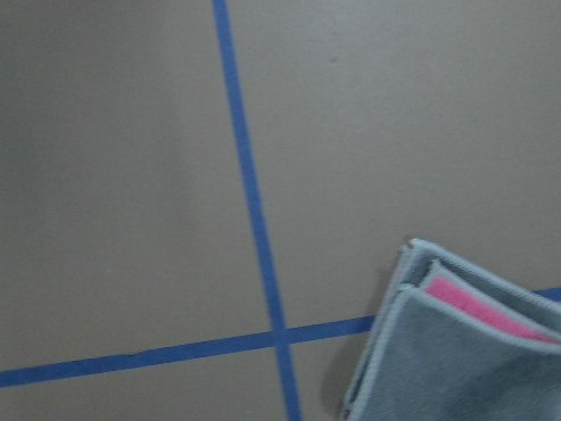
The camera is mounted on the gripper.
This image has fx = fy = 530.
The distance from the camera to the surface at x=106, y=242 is 35.0 cm.
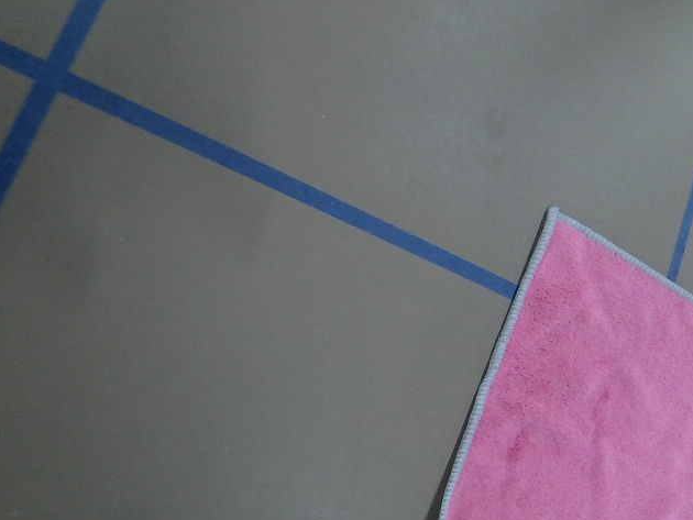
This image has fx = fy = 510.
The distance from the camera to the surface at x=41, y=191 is 22.8 cm.
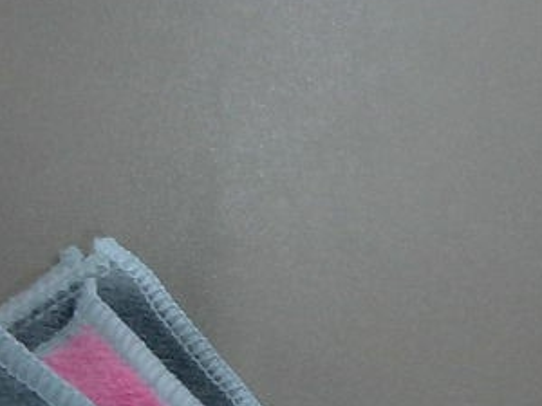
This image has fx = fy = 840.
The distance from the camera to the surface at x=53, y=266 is 21.1 cm.
